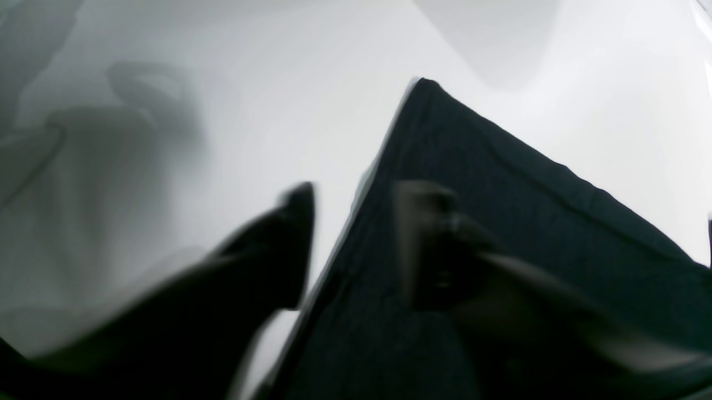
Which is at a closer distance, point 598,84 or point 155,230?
point 155,230

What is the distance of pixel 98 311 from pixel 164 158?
11.7cm

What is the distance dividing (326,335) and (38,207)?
225 millimetres

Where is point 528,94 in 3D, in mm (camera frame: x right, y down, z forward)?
(176, -116, 320)

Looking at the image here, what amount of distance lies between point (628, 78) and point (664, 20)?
0.157m

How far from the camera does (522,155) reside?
0.297 m

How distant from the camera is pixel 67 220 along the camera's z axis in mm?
213

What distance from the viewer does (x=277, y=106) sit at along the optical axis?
265mm

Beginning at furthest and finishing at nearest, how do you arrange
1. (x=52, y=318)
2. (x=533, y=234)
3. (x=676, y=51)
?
(x=676, y=51), (x=533, y=234), (x=52, y=318)

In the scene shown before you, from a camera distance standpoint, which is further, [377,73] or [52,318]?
[377,73]

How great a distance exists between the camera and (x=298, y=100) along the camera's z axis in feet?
0.885

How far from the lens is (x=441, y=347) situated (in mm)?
230

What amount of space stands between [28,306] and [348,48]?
12.56 inches

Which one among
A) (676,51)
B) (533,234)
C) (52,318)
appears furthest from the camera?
(676,51)

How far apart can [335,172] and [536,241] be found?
0.638 feet

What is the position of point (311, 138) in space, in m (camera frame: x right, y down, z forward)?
(-0.044, -0.056, 0.262)

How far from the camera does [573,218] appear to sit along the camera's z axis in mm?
291

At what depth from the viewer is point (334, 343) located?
21.9 centimetres

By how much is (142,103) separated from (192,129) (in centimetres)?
4.6

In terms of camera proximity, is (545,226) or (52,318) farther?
(545,226)

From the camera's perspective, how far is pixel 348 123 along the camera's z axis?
27.2cm

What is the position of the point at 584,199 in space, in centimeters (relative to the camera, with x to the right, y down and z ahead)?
(22.0, -0.4, 29.8)

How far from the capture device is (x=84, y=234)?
0.213 metres
